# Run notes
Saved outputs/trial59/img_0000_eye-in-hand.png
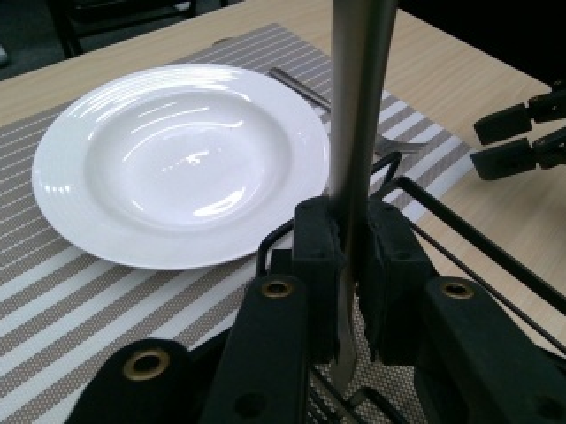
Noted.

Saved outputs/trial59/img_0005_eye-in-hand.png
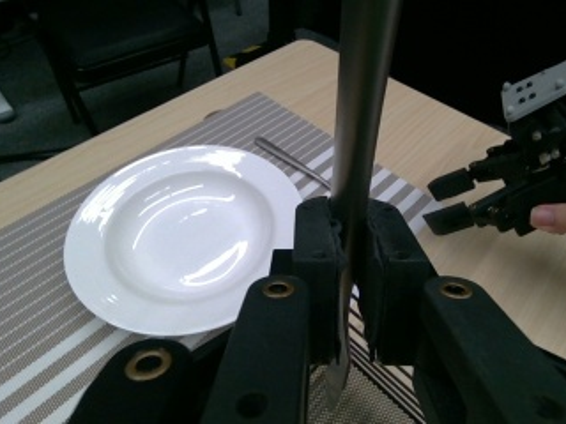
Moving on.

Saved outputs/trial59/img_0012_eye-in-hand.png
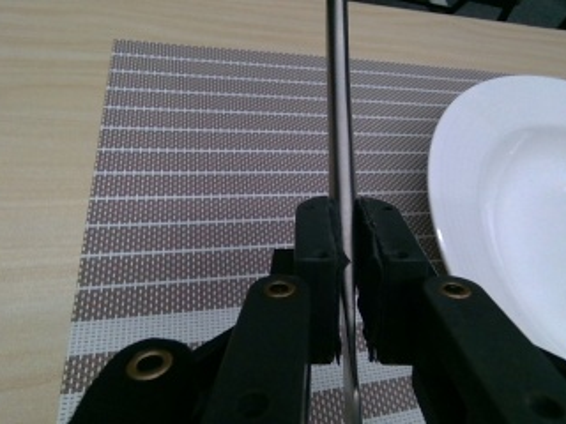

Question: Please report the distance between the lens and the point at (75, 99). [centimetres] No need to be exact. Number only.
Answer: 19

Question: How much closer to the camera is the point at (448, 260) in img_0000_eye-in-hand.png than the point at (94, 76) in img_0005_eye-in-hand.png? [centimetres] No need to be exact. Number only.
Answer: 77

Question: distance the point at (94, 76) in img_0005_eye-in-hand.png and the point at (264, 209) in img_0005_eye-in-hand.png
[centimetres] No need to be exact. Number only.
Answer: 89

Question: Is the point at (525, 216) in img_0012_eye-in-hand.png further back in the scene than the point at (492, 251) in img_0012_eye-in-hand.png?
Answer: Yep

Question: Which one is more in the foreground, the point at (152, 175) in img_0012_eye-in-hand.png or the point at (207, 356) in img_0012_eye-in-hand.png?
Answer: point at (207, 356) in img_0012_eye-in-hand.png

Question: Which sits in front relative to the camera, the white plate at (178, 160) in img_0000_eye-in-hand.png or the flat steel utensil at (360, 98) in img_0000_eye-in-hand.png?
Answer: flat steel utensil

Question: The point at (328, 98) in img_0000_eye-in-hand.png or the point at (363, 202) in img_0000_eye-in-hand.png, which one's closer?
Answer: point at (363, 202) in img_0000_eye-in-hand.png

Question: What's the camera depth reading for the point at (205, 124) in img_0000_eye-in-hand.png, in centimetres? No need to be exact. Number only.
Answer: 35

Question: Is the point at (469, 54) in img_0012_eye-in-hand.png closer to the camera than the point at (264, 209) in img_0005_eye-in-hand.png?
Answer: Yep

